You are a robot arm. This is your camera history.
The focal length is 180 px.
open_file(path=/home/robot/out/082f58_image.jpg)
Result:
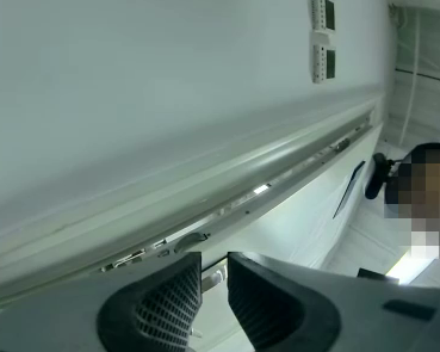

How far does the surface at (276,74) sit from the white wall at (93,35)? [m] roughly 0.261 metres
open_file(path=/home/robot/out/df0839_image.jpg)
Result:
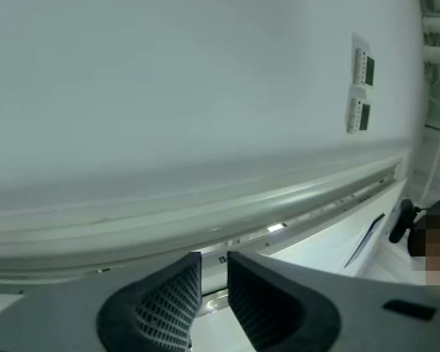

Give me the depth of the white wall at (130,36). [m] roughly 0.150 metres
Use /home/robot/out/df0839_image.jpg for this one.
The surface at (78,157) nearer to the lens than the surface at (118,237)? yes
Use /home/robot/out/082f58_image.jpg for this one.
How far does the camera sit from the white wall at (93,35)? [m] roughly 0.121 metres
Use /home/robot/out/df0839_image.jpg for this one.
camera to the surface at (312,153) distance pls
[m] roughly 0.317 metres
